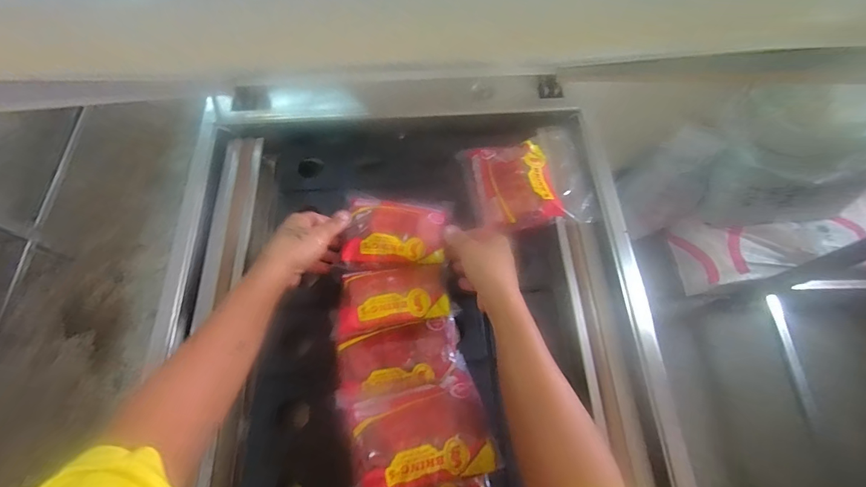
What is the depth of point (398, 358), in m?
0.428
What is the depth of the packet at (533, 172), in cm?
52.9
